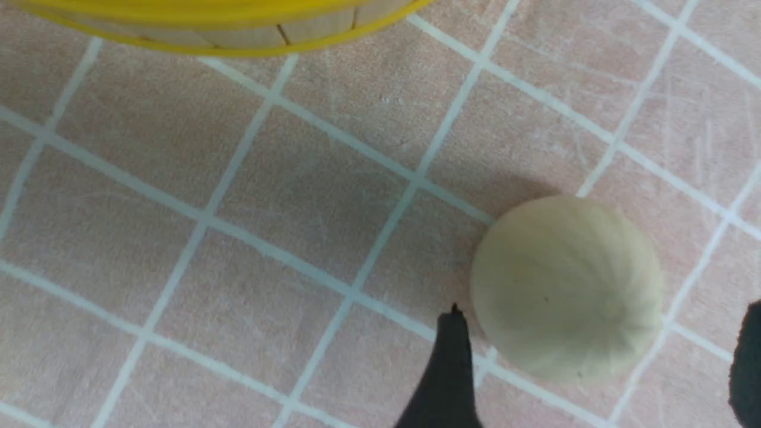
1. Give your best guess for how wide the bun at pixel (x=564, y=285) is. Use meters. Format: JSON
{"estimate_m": 0.053}
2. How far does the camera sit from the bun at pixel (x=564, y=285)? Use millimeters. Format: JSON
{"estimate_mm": 140}
